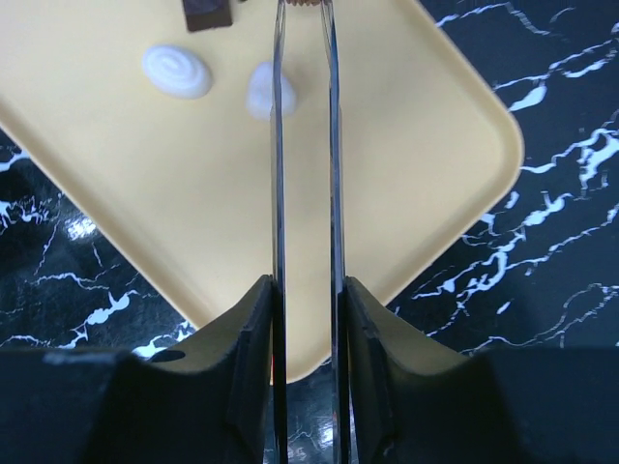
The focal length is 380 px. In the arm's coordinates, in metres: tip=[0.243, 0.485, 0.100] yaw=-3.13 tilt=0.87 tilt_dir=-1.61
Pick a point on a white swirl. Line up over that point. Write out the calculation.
White swirl: at (177, 71)
Spot straight below the gripper: (302, 267)
Offset right in the image: about -0.070 m
Offset up in the image: about 0.112 m
Image right, in the arm's axes = (cos(yaw), sin(yaw)) = (cos(-3.13), sin(-3.13)) = (-1.000, -0.012)
Image up, in the arm's axes = (-sin(yaw), cos(yaw)) = (0.012, -1.000)
Move = offset right * image right + offset up * image up = -0.070 * (-1.000, -0.012) + 0.112 * (0.012, -1.000) = (0.071, -0.111) m
New position = tip + move = (0.243, 0.485) + (0.071, -0.111) = (0.314, 0.374) m
Distance to move = sqrt(0.071^2 + (-0.111)^2) = 0.132 m
Lined up to begin with (within 0.02 m)? 0.132 >= 0.02, so no
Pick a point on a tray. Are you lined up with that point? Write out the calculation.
Tray: at (426, 126)
Spot straight below the gripper: (302, 267)
Offset right in the image: about 0.076 m
Offset up in the image: about 0.085 m
Image right, in the arm's axes = (cos(yaw), sin(yaw)) = (cos(-3.13), sin(-3.13)) = (-1.000, -0.012)
Image up, in the arm's axes = (-sin(yaw), cos(yaw)) = (0.012, -1.000)
Move = offset right * image right + offset up * image up = 0.076 * (-1.000, -0.012) + 0.085 * (0.012, -1.000) = (-0.075, -0.086) m
New position = tip + move = (0.243, 0.485) + (-0.075, -0.086) = (0.168, 0.399) m
Distance to move = sqrt((-0.075)^2 + (-0.086)^2) = 0.114 m
Lined up (within 0.02 m)? 0.114 >= 0.02, so no
